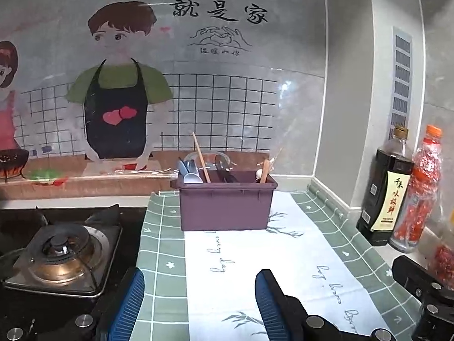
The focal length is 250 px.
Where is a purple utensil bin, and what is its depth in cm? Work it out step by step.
Pixel: (216, 206)
Opposite edges: (179, 200), (271, 199)
Size in the image = sqrt((271 - 179)^2 + (200 - 199)^2) = 92 px
Actual size: about 18.2 cm
Distance = focal length * actual size / size in the image = 250 * 18.2 / 92 = 49.5 cm
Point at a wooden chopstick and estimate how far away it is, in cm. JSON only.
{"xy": [207, 176], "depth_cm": 49.4}
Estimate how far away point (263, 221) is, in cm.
50.3
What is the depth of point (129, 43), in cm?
47.6
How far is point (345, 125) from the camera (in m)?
0.492
